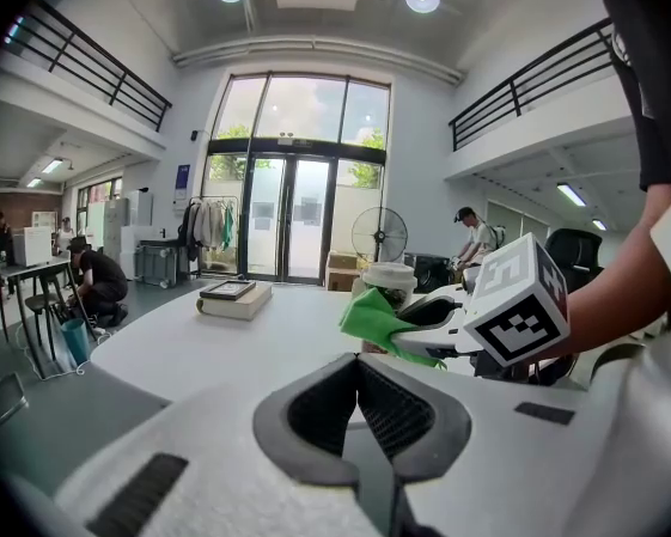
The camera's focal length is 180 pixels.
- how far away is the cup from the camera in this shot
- around 25 cm
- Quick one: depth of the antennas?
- no antennas visible
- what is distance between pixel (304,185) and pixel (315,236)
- around 99 cm
